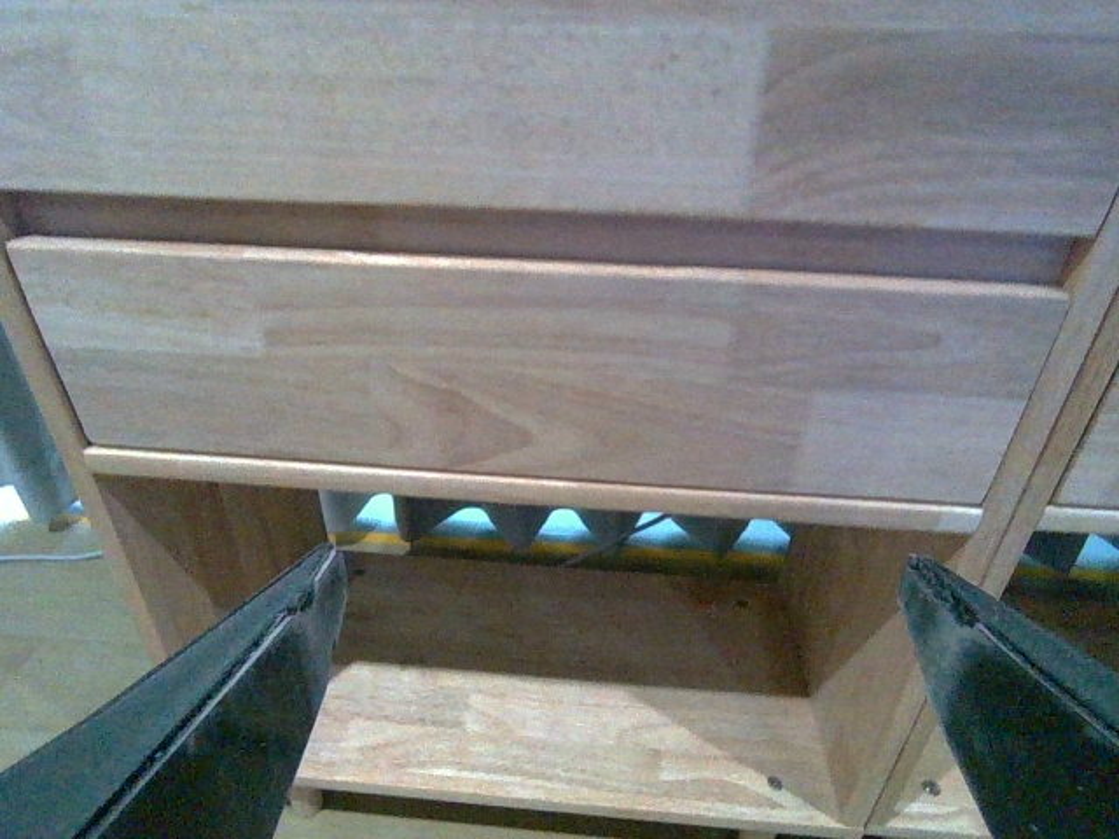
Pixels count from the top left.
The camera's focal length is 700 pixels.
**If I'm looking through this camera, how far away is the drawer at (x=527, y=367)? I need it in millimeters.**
379 millimeters

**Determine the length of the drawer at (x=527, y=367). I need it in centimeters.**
54.1 centimeters

